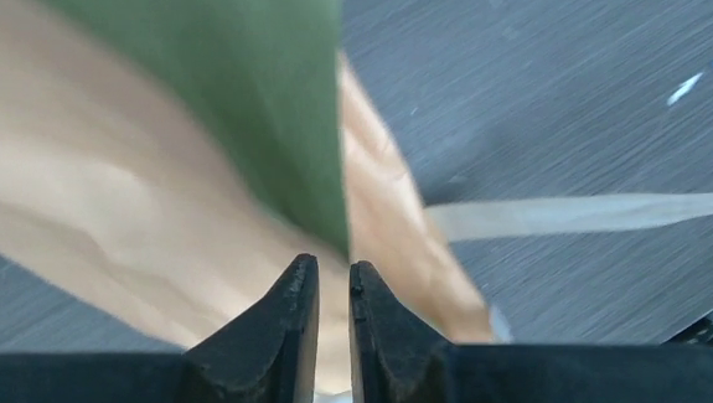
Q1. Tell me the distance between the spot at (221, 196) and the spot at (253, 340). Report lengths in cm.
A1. It comes to 21.0 cm.

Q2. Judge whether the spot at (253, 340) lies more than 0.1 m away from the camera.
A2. no

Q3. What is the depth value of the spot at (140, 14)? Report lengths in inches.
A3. Roughly 10.8 in from the viewpoint.

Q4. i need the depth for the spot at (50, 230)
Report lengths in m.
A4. It's 0.272 m away.

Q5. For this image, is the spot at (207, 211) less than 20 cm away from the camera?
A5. no

